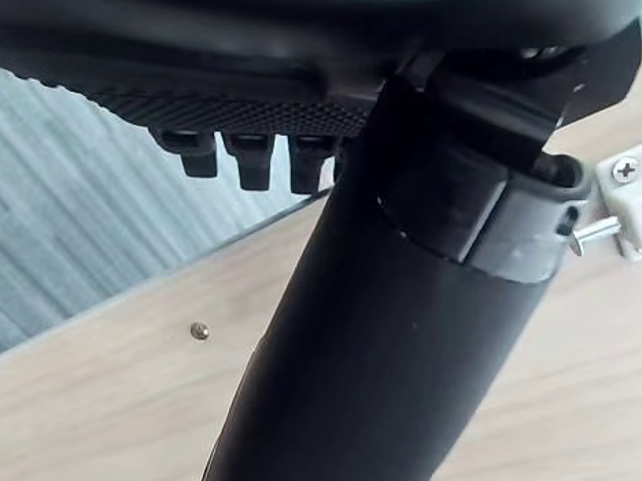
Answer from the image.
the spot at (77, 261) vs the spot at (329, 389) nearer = spot at (329, 389)
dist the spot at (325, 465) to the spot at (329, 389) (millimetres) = 12
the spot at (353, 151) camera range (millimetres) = 64
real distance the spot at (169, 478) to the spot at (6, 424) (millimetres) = 121
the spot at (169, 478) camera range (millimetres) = 253
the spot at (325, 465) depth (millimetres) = 62
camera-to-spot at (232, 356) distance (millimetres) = 218
